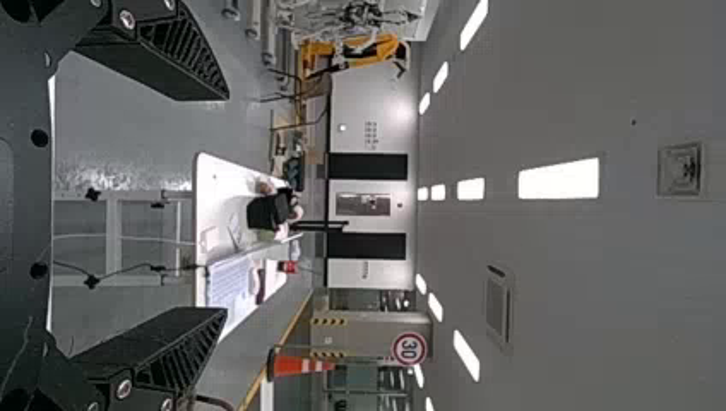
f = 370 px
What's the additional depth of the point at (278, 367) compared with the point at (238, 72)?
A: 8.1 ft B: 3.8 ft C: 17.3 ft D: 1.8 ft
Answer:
B: 3.8 ft
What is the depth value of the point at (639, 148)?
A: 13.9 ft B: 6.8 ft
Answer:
B: 6.8 ft
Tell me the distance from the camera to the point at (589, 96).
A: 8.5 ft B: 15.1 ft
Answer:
A: 8.5 ft
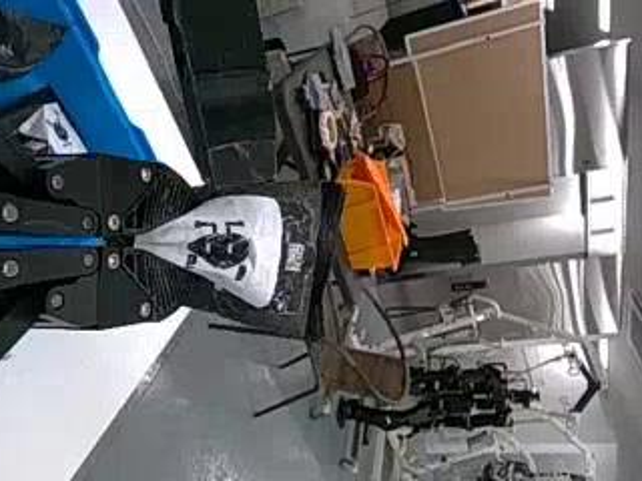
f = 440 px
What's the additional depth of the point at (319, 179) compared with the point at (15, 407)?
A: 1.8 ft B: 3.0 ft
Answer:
B: 3.0 ft
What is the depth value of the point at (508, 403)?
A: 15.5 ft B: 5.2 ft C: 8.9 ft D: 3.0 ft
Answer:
C: 8.9 ft
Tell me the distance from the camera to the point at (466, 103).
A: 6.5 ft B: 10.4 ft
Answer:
B: 10.4 ft
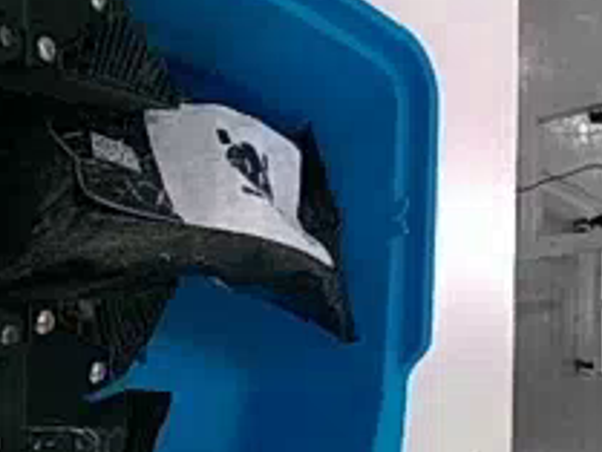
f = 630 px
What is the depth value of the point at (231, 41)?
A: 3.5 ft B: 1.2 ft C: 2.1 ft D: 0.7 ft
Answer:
D: 0.7 ft
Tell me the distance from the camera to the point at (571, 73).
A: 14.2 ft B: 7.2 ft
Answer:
B: 7.2 ft
